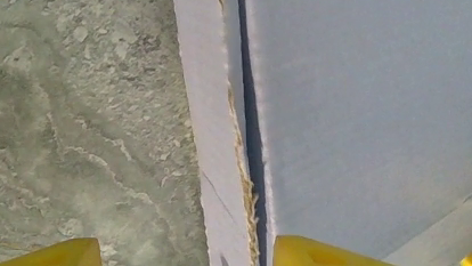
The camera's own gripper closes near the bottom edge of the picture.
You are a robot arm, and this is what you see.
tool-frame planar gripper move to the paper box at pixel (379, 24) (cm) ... right by 5.4 and up by 3.5
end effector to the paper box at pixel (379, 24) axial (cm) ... 5.3
